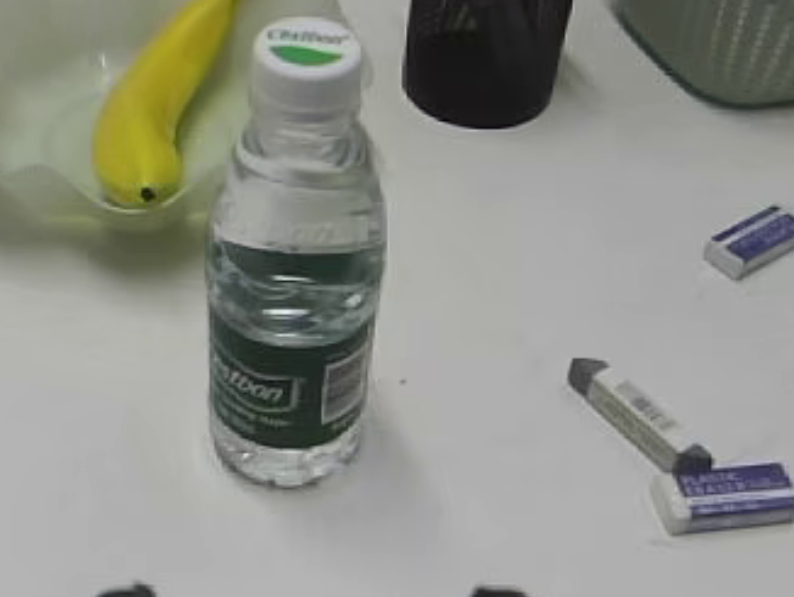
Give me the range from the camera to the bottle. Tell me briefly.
Its depth is about 14.4 in.
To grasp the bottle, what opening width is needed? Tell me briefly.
It measures about 2.2 in.
